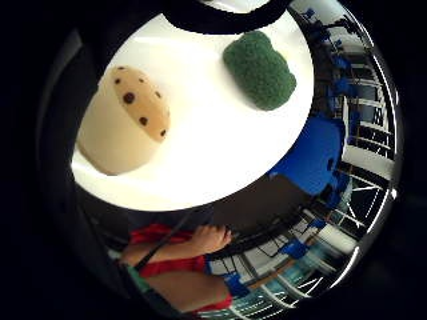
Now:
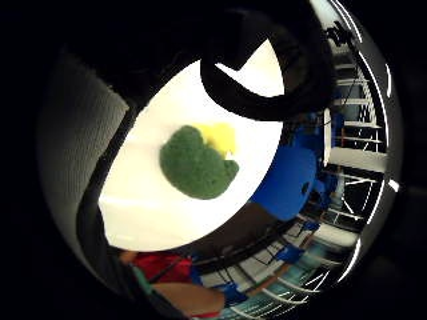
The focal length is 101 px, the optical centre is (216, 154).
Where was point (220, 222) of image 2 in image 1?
[265, 165]
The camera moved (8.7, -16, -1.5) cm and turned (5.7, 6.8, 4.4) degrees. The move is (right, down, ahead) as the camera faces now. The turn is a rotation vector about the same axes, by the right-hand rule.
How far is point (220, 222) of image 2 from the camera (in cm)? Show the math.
Same point in image 1: (265, 165)
Lens distortion: too large to triangulate
Estimated depth ≈ 26.9 cm
